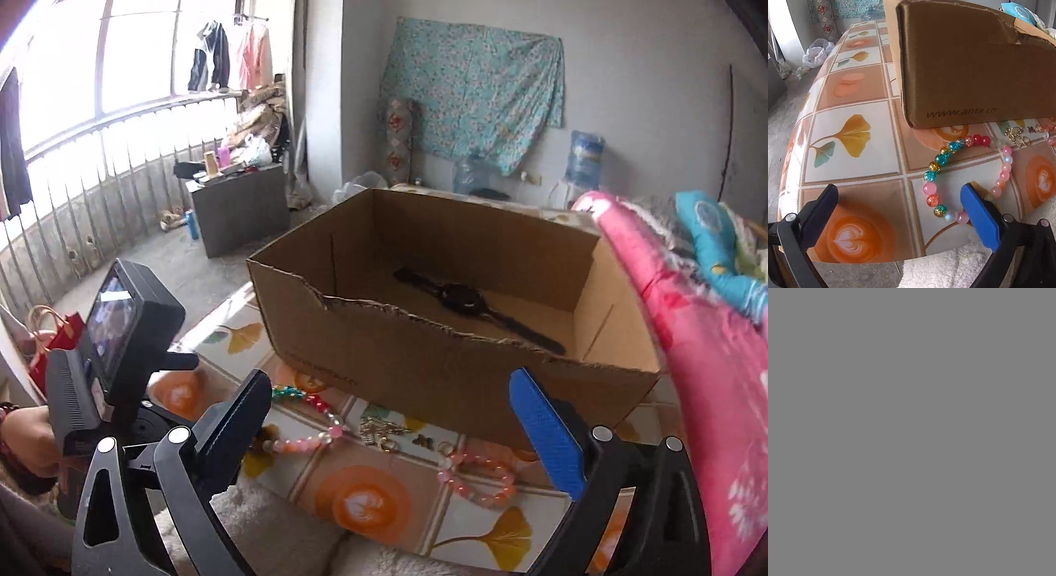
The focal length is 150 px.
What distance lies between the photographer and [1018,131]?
0.501 ft

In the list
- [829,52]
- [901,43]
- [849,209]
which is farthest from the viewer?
[829,52]

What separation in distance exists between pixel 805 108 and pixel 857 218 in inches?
6.89

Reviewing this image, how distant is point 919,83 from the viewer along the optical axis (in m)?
0.103

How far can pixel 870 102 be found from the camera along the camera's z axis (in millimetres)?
172

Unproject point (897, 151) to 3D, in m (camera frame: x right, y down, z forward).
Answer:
(-0.013, 0.006, 0.138)

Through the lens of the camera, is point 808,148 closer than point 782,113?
Yes

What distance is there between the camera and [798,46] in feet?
3.357

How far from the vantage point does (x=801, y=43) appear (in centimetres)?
101.0

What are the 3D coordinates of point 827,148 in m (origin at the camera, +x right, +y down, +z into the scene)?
(-0.085, 0.005, 0.136)

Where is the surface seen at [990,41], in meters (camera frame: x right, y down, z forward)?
(0.055, -0.069, 0.075)

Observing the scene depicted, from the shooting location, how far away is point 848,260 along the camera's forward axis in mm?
84

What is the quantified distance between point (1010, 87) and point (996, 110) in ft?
0.107

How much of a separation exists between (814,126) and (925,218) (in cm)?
15.5

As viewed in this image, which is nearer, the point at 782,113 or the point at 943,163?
the point at 943,163

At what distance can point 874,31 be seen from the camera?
14.12 inches

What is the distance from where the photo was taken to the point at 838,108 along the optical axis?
0.547 ft

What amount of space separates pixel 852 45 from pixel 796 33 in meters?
1.498

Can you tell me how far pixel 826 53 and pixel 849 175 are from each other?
169.3cm

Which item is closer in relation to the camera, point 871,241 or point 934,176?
point 871,241

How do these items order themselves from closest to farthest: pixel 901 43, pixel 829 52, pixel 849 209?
pixel 901 43 → pixel 849 209 → pixel 829 52

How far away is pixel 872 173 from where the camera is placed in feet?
0.410
